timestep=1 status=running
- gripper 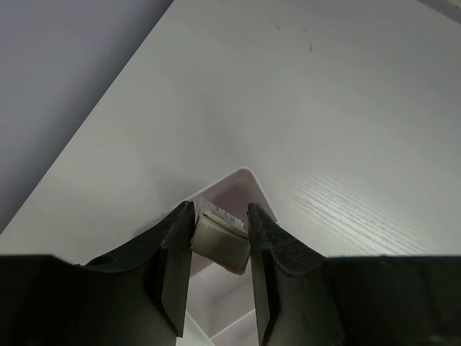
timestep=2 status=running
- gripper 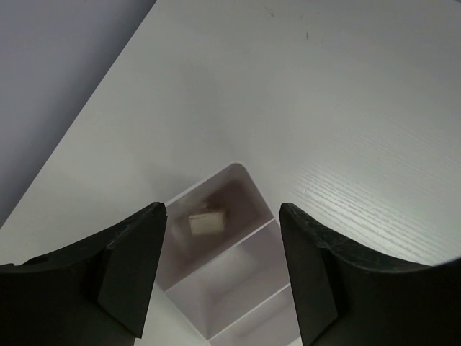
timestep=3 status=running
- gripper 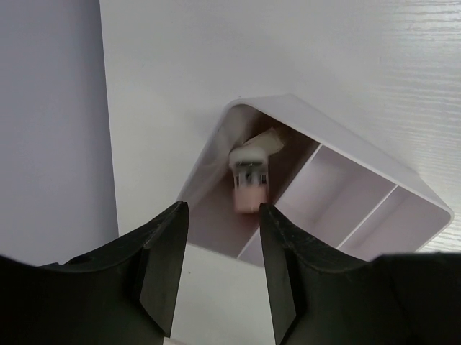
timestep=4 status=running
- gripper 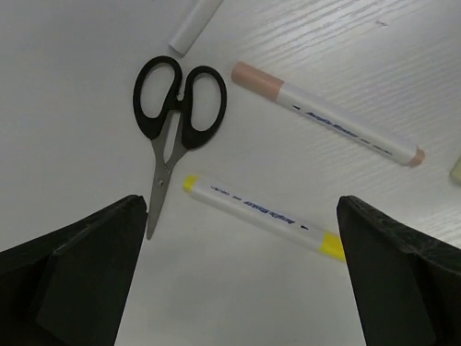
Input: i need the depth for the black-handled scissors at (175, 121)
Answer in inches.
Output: 8.8in.
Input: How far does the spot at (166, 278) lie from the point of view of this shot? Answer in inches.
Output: 9.5in.
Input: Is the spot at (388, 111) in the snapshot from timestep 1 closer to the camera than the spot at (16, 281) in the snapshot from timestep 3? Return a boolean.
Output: False
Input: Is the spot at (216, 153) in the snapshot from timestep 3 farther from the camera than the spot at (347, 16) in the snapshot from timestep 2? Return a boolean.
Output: False
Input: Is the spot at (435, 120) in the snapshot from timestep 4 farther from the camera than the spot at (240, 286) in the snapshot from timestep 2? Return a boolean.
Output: False
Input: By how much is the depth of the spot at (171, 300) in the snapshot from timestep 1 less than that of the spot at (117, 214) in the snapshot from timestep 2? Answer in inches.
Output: 8.3in.
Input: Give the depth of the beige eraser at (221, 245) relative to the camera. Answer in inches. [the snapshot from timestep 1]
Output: 4.8in.
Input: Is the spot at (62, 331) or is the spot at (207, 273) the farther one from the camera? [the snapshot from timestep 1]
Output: The spot at (207, 273).
